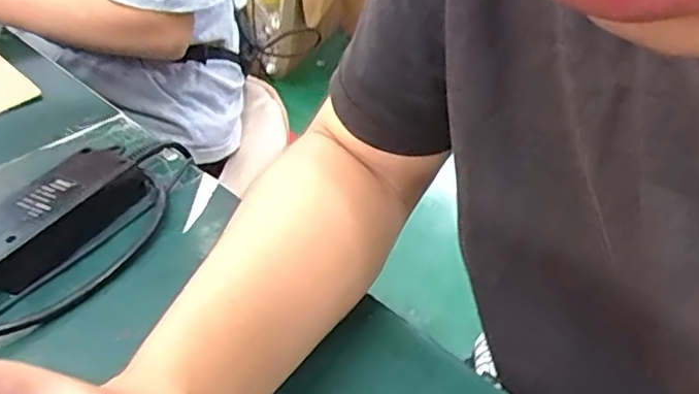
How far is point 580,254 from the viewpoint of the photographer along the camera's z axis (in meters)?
0.281

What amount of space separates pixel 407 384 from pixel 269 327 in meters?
0.085

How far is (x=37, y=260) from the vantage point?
40.3 cm

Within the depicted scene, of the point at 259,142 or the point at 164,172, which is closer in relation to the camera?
the point at 164,172

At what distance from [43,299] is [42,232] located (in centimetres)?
4.3

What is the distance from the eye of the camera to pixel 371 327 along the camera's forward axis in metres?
0.334

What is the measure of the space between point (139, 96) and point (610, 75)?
0.680 m

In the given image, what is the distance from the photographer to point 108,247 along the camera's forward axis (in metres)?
0.437

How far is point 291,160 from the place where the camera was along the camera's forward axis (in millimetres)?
376

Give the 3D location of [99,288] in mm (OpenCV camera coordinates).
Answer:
(-157, 58, 399)

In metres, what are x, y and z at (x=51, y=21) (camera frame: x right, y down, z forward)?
(-0.325, -0.191, 0.709)

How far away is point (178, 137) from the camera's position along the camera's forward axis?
831 mm

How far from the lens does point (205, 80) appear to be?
0.877m

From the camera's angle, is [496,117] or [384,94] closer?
[496,117]

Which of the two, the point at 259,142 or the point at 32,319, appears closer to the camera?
the point at 32,319

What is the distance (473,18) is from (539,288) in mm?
136

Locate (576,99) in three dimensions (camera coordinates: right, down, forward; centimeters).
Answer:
(9.8, -4.2, 26.1)

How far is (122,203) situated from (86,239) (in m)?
0.037

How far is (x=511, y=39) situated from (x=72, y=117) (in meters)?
0.435

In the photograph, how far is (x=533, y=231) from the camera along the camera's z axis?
0.298 m

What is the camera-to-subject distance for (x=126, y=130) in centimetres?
54.9

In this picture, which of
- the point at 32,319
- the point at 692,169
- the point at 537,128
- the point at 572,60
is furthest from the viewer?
the point at 32,319

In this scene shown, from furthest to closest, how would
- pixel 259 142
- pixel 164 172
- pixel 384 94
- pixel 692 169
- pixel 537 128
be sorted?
pixel 259 142 → pixel 164 172 → pixel 384 94 → pixel 537 128 → pixel 692 169
